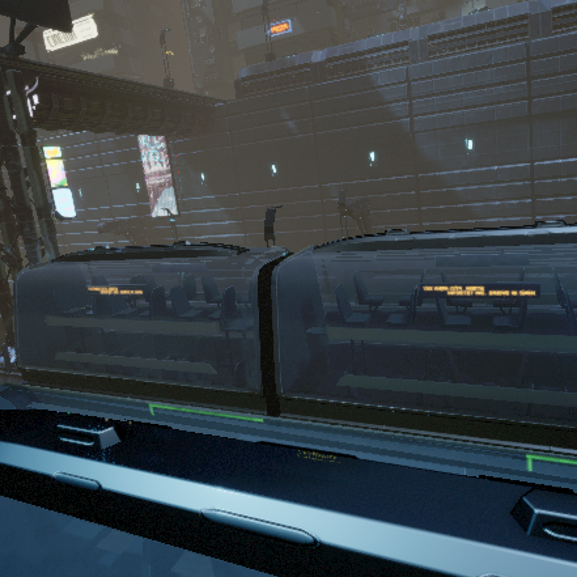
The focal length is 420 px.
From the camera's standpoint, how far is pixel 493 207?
70.5 ft

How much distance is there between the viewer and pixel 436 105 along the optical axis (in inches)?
834

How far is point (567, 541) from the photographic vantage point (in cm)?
165

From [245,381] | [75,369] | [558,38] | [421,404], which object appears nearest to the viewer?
[421,404]

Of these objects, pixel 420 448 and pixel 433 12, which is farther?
pixel 433 12

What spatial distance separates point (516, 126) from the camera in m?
20.0

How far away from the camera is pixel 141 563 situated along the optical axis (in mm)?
3733

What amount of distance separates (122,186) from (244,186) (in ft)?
35.9

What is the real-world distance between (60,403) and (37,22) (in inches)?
510

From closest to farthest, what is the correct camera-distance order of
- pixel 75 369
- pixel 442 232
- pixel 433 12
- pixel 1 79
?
1. pixel 442 232
2. pixel 75 369
3. pixel 1 79
4. pixel 433 12

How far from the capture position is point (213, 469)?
242 centimetres

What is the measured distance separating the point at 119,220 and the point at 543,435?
97.9 ft

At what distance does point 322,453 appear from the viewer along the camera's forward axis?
239cm

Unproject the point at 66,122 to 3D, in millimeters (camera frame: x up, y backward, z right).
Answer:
(7638, -19149, -10011)

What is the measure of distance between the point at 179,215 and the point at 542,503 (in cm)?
3077

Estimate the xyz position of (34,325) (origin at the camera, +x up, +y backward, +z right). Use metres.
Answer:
(-0.95, -13.12, -7.31)

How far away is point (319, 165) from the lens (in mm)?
25385

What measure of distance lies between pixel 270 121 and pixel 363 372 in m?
19.8

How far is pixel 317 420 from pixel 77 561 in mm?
5209

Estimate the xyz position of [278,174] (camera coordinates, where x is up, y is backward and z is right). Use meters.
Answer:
(7.55, -26.82, -0.61)

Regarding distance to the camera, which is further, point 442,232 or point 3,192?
point 3,192

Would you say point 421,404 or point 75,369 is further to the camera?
point 75,369

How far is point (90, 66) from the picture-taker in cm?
4530
